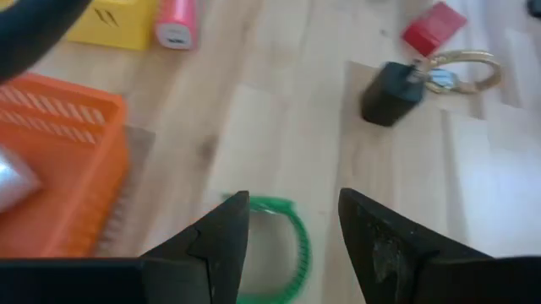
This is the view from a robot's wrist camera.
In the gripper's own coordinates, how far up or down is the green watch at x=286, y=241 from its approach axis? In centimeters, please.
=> down: 5.8 cm
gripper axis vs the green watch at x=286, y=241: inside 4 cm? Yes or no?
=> no
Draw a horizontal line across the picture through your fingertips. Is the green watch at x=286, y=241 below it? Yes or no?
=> yes
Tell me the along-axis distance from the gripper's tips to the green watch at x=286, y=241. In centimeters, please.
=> 5.2 cm
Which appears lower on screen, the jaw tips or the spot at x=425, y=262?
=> the spot at x=425, y=262
